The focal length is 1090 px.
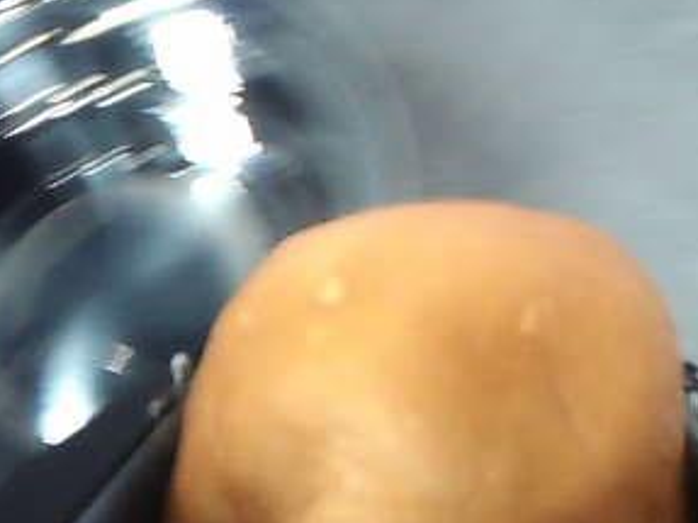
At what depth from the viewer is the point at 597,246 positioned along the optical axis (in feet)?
0.361

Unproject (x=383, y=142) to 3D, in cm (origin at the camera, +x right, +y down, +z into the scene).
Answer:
(1.2, -4.3, 39.6)

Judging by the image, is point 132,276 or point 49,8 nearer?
point 49,8

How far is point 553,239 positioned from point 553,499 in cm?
2.7

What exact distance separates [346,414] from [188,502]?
0.020 meters

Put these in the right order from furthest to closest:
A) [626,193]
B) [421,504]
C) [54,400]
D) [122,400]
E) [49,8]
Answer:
[626,193] > [54,400] > [49,8] > [122,400] > [421,504]

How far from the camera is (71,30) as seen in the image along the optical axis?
446 millimetres

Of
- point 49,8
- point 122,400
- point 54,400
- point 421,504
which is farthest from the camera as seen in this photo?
point 54,400

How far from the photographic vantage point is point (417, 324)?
0.313ft

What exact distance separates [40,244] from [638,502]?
1.485 feet

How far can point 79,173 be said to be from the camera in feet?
1.683

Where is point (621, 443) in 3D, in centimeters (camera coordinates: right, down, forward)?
(2.4, 1.6, 9.7)

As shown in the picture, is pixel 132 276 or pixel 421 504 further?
pixel 132 276

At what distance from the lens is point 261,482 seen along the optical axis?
0.095 meters

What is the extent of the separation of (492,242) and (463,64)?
0.470 m

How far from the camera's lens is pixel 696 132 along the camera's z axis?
21.42 inches

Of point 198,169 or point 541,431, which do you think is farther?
point 198,169

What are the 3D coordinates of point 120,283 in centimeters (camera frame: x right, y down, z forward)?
(-10.5, 1.0, 51.6)

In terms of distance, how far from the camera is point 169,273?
1.692ft

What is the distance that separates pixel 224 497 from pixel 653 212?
464mm

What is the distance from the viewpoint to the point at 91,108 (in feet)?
1.610

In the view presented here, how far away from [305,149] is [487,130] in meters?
0.121

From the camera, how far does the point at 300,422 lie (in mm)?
94
